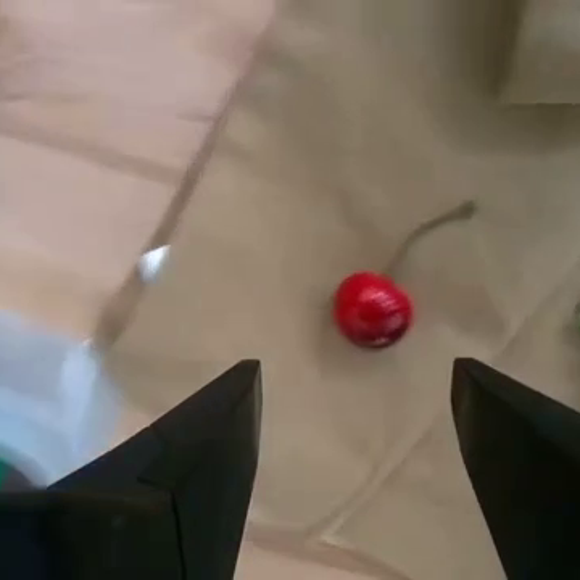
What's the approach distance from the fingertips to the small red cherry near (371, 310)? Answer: It's 4.7 cm.
